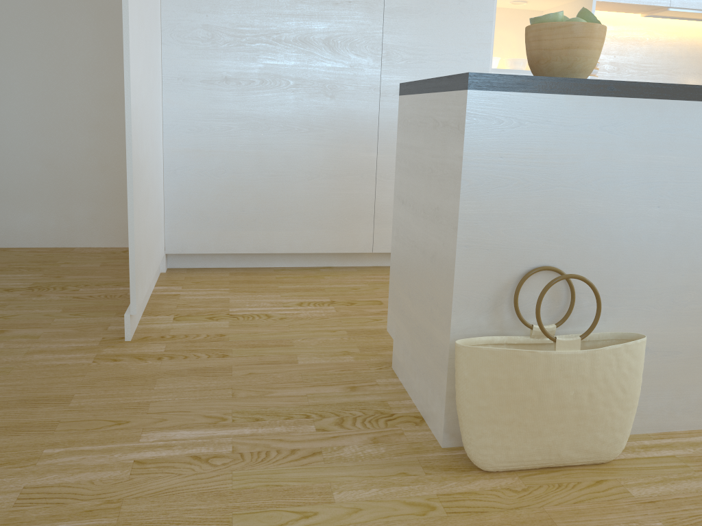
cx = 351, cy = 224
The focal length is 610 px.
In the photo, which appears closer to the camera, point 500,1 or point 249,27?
point 249,27

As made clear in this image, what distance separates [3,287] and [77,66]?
135cm

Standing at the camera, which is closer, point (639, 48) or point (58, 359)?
point (58, 359)

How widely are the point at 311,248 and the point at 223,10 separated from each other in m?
1.28

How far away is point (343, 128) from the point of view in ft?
10.4

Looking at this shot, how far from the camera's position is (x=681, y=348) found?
5.45 ft

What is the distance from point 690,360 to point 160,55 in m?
2.51

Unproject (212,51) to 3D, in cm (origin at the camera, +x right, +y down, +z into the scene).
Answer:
(-68, -86, 299)

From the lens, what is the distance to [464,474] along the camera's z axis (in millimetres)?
1462

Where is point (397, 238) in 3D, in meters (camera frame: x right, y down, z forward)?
(0.15, 0.05, 2.00)

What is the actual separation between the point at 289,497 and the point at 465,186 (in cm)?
82

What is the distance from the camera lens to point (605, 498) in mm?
1390

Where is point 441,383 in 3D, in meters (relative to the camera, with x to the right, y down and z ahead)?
(0.24, 0.41, 1.58)

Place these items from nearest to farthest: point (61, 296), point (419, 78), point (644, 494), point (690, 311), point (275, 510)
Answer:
point (275, 510) < point (644, 494) < point (690, 311) < point (61, 296) < point (419, 78)

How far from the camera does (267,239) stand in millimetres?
3213

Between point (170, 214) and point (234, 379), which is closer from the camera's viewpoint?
point (234, 379)

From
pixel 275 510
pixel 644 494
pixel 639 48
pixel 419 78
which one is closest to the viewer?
pixel 275 510

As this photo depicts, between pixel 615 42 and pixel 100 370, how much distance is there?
12.1 feet

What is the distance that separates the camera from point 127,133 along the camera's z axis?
2077 mm

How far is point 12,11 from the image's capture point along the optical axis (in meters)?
3.33

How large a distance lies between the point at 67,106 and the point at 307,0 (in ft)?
5.03

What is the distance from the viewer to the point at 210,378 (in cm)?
193

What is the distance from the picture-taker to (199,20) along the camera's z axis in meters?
2.95
